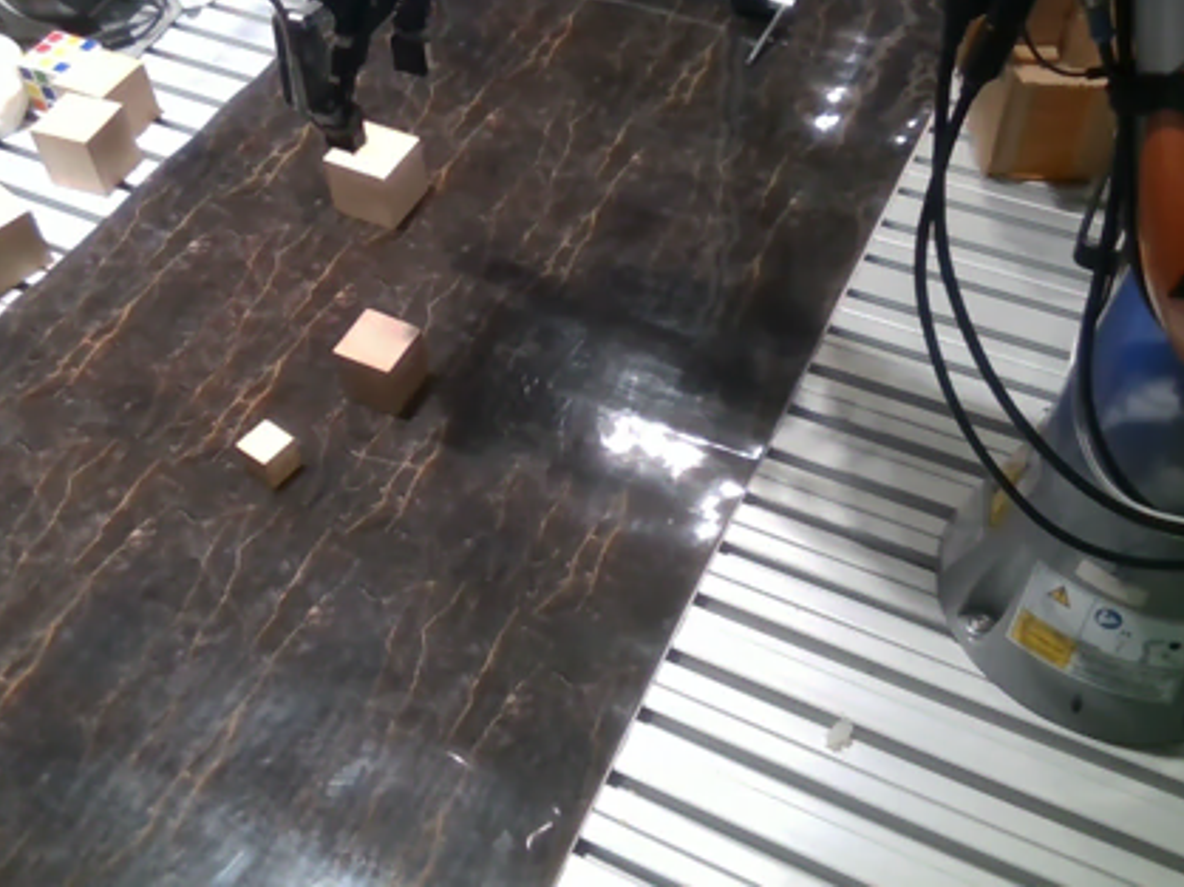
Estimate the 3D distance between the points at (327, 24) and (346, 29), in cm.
1.4
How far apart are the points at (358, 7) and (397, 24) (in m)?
0.083
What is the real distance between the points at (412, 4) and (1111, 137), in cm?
43.7
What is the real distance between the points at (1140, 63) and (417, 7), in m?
0.460
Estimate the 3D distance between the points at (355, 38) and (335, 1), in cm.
2.7
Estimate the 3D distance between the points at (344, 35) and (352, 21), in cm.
1.1
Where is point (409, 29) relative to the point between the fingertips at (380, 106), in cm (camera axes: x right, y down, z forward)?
1.9, -4.8, -0.3
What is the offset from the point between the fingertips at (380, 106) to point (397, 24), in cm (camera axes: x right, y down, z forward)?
1.1, -5.2, -0.2
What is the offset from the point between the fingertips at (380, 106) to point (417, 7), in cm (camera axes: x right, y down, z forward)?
2.6, -5.9, -1.8
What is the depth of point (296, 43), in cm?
73.1
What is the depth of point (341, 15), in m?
0.747
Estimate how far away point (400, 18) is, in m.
0.834
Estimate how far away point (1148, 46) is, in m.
0.493
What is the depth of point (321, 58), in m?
0.738
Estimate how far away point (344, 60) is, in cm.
76.5
